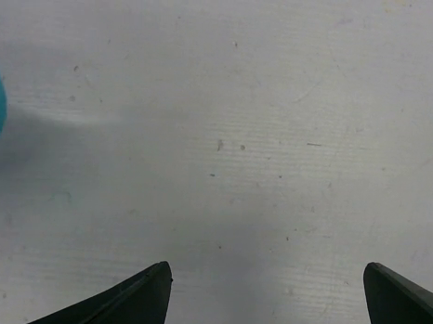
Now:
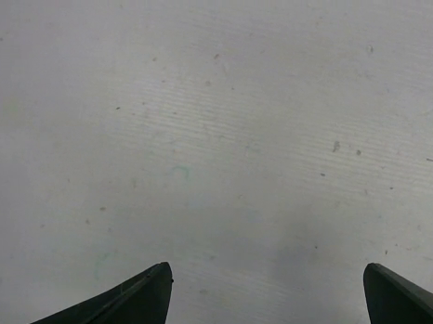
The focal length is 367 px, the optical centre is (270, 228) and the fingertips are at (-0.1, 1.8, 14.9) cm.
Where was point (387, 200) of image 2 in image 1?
[278, 189]
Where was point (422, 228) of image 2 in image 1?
[315, 209]
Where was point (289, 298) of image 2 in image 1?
[204, 302]
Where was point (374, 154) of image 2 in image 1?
[258, 147]
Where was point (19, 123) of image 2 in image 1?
out of view
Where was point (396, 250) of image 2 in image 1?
[296, 234]
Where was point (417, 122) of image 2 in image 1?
[292, 109]
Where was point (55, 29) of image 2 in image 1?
out of view
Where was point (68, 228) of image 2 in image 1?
out of view
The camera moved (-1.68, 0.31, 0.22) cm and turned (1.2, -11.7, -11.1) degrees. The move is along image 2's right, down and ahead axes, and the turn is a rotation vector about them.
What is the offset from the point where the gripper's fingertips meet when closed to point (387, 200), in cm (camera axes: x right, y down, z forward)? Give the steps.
Same point in image 1: (278, 189)
Lens distortion: small
Corrected for the turn = (278, 189) rotated by (-1.2, 11.7, 11.1) degrees = (361, 205)
Shift in x = 361 - 387 = -26 px
Pixels from centre = 361 - 270 = 91 px
Depth = (focal length * move right - pixels from centre * move ahead) / shift = (367 * (-1.68) - 91 * 0.22) / (-26) = (-616.56 - 20.02) / (-26) = -636.58 / (-26) = 24.5 cm
Right of the camera = (x - centre x) * depth / focal length = (387 - 270) * 24.5 / 367 = 7.8 cm
Down from the camera = (y - centre y) * depth / focal length = (200 - 228) * 24.5 / 367 = -1.9 cm
From the fingertips = (right, down, depth) - fingertips = (7.8, -1.9, 24.5) - (-0.1, 1.8, 14.9) = (7.9, -3.7, 9.6) cm
Would closing now pinch that exact spot? no
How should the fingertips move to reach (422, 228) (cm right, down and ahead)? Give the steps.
Same point in image 1: (315, 209)
Lens distortion: small
Corrected for the turn = (315, 209) rotated by (-1.2, 11.7, 11.1) degrees = (396, 233)
Shift in x = 396 - 422 = -26 px
Pixels from centre = 396 - 270 = 126 px
Depth = (focal length * move right - pixels from centre * move ahead) / shift = (367 * (-1.68) - 126 * 0.22) / (-26) = (-616.56 - 27.72) / (-26) = -644.28 / (-26) = 24.8 cm
Right of the camera = (x - centre x) * depth / focal length = (422 - 270) * 24.8 / 367 = 10.3 cm
Down from the camera = (y - centre y) * depth / focal length = (228 - 228) * 24.8 / 367 = 0.0 cm
From the fingertips = (right, down, depth) - fingertips = (10.3, 0.0, 24.8) - (-0.1, 1.8, 14.9) = (10.4, -1.8, 9.9) cm
Would closing now pinch that exact spot? no
